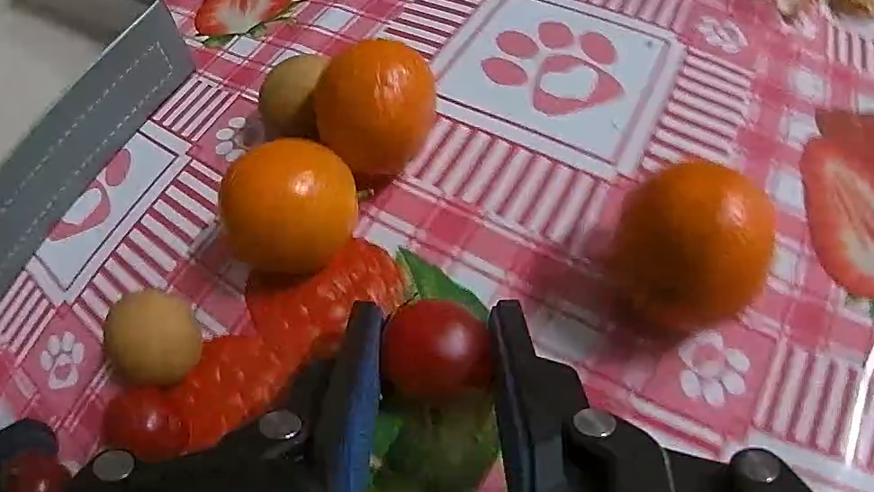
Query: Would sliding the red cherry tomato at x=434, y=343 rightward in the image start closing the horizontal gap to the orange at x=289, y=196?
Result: no
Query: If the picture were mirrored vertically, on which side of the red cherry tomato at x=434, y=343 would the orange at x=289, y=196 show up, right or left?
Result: left
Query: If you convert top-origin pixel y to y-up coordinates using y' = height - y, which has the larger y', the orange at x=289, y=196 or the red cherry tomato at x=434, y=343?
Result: the orange
